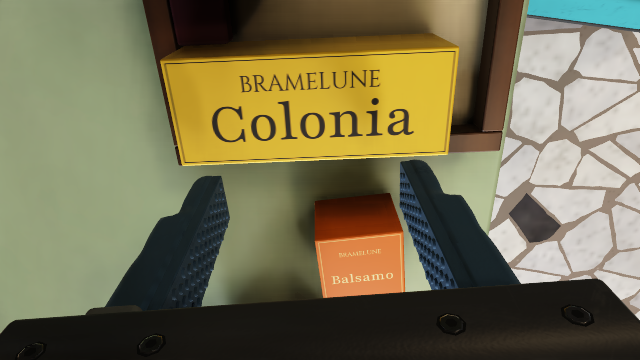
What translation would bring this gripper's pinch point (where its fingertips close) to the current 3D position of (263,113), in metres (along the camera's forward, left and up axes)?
(0.023, 0.023, 0.034)

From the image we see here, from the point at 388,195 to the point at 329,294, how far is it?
0.073 meters

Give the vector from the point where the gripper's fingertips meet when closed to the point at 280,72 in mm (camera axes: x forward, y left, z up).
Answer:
(15, 14, 51)

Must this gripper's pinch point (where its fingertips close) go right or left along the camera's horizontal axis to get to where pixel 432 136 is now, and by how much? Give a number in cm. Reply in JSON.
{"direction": "right", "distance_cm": 5.6}

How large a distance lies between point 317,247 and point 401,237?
1.89 inches

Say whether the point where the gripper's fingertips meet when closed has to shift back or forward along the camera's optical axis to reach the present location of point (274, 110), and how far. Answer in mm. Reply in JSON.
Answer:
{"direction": "forward", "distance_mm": 23}

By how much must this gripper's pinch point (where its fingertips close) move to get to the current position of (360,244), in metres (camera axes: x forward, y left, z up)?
(0.071, -0.026, -0.033)

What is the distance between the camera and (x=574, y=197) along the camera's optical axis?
1152 mm

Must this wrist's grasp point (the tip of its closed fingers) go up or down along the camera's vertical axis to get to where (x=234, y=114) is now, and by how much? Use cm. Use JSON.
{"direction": "up", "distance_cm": 3.4}

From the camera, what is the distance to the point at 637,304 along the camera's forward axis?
1.334 meters

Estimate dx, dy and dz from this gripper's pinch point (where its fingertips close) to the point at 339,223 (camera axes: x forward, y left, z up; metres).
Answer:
(0.082, -0.015, -0.022)

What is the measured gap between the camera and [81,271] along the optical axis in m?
0.298

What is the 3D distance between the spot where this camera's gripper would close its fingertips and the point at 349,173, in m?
0.105

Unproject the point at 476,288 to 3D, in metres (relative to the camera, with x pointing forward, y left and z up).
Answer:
(0.075, -0.029, -0.020)

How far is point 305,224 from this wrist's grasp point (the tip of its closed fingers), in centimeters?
12.2

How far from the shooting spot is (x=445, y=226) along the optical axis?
116mm

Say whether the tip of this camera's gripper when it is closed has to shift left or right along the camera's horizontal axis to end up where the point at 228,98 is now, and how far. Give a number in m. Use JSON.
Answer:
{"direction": "left", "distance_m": 0.038}

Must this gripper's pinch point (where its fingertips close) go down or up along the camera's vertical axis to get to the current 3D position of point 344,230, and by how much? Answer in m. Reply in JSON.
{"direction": "down", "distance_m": 0.025}

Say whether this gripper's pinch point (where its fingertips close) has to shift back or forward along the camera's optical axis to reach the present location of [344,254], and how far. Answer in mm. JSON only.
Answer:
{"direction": "forward", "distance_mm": 74}

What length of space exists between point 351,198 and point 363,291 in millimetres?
59
